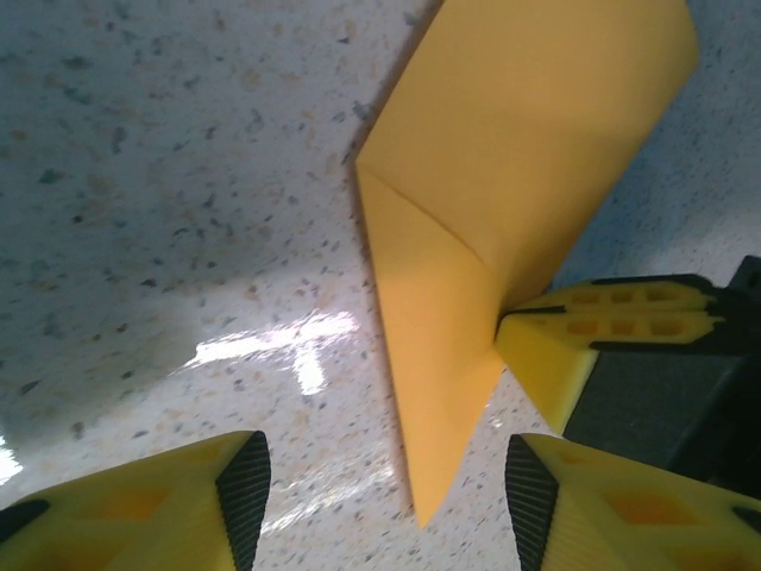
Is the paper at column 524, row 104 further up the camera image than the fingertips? yes
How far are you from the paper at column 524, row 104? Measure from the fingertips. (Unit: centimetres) approximately 11.3 centimetres
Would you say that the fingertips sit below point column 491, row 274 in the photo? yes
